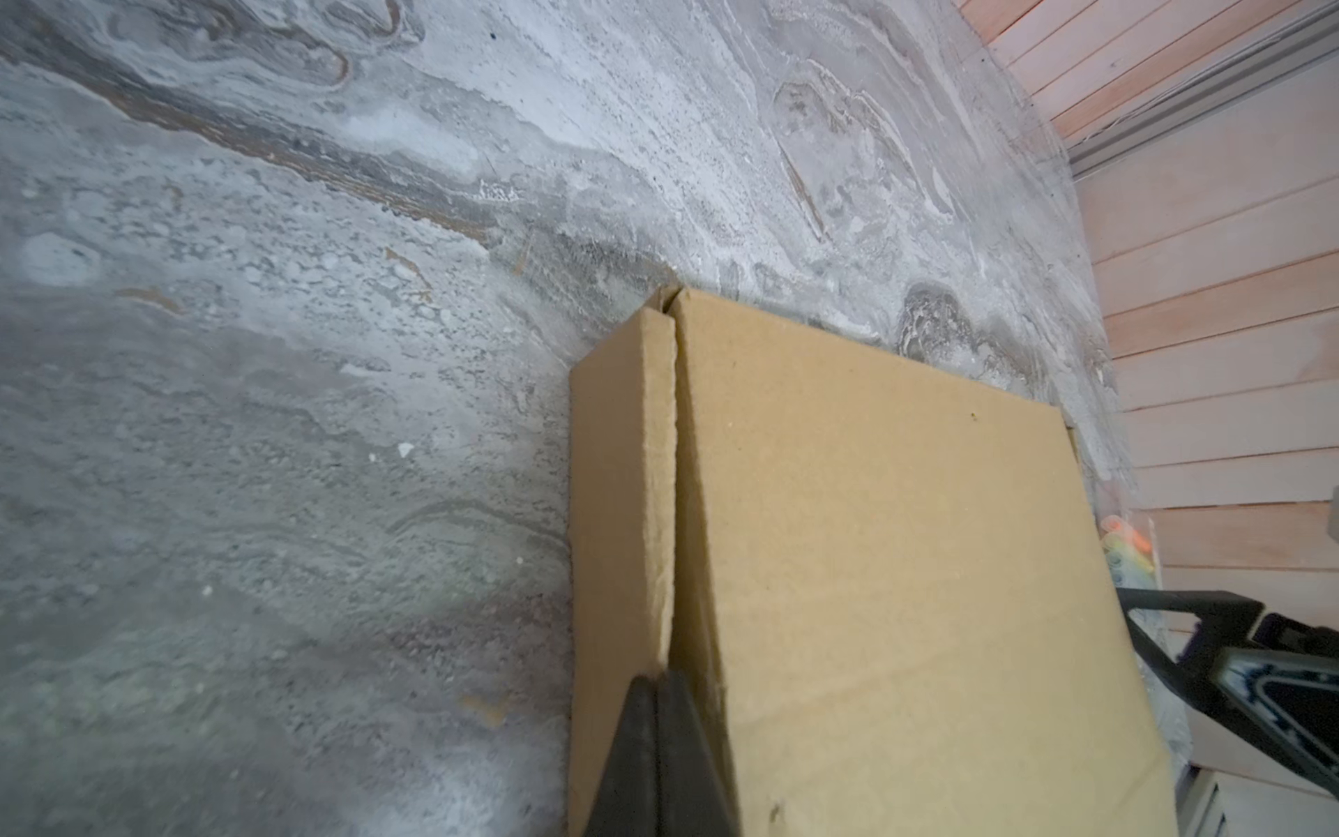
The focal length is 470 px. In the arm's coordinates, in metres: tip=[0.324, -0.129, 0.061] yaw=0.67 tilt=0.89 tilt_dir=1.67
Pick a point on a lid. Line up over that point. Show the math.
Lid: at (870, 545)
Where the gripper would land: (584, 675)
Gap right in the image ≈ 0.069 m
Gap up in the image ≈ 0.029 m
Image right, in the arm's axes = (cos(yaw), sin(yaw)) = (cos(0.67), sin(0.67)) = (0.784, 0.621)
Image up, in the arm's axes = (-sin(yaw), cos(yaw)) = (-0.621, 0.784)
Move = gap right × image right + gap up × image up = 0.069 × (0.784, 0.621) + 0.029 × (-0.621, 0.784) = (0.036, 0.066) m
Goal = tip + move = (0.324, -0.129) + (0.036, 0.066) = (0.360, -0.063) m
Length of the move = √(0.036² + 0.066²) = 0.075 m
Lined up to begin with (within 0.02 m)? 0.075 ≥ 0.02, so no
